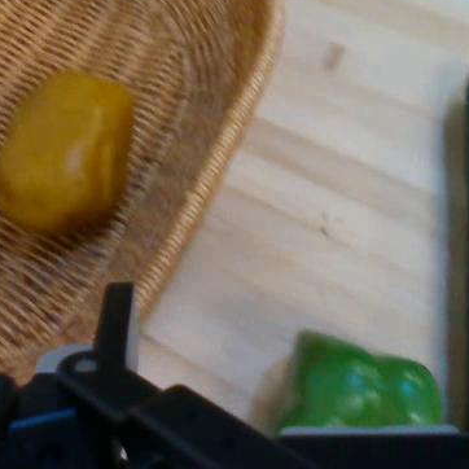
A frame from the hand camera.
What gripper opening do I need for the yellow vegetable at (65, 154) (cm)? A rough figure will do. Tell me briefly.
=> The width of the yellow vegetable at (65, 154) is 6 cm.
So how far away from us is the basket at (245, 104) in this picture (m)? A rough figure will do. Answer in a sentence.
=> Seen from the camera, the basket at (245, 104) lies at a depth of 0.35 m.
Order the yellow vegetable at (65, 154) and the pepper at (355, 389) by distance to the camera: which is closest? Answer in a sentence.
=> Of the pepper at (355, 389) and the yellow vegetable at (65, 154), the one nearer the lens is the pepper.
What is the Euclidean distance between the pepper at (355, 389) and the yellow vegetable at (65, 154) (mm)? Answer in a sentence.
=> The real-world distance between the pepper at (355, 389) and the yellow vegetable at (65, 154) is approximately 163 mm.
